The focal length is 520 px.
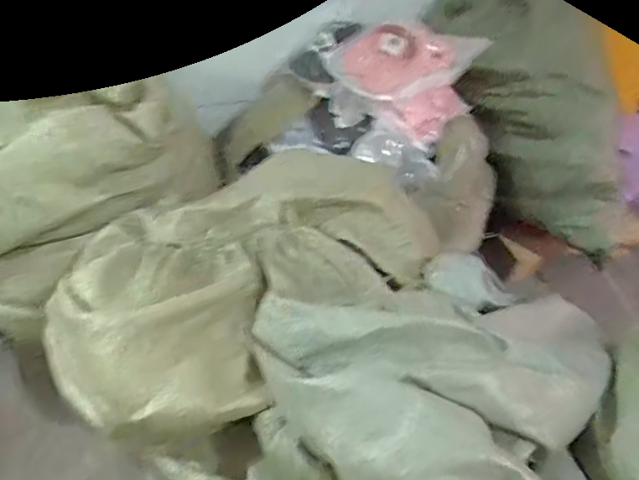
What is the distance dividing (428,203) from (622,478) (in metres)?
0.580

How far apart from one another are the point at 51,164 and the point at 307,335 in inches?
21.66

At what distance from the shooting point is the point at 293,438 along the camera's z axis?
0.692m

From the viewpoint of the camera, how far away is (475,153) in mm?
1144

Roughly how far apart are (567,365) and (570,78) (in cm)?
69.6

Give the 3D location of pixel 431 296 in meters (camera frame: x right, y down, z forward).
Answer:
(0.192, 0.097, 0.887)

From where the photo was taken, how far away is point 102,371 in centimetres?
73.5

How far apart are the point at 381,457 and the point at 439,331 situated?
0.204m

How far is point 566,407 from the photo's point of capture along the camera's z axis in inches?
26.70

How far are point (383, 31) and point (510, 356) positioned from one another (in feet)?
2.385

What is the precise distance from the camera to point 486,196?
120.6 cm

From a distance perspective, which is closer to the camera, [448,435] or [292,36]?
[448,435]

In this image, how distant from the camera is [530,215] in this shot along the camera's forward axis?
1397 millimetres

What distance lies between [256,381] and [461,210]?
21.90 inches

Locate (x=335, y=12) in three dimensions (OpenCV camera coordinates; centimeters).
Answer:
(4.7, -68.4, 155.3)

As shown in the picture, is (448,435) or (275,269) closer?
(448,435)

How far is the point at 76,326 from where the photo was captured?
77.7 cm

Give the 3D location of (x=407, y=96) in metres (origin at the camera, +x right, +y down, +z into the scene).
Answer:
(0.179, -0.291, 1.047)

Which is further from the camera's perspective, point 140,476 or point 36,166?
point 140,476

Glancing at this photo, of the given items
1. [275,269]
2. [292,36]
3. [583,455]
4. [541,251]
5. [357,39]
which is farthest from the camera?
[292,36]

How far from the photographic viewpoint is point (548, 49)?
1170 millimetres

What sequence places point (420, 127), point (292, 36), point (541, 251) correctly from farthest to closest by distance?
point (292, 36) → point (541, 251) → point (420, 127)

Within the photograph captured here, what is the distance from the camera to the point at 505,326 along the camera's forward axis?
0.846 m
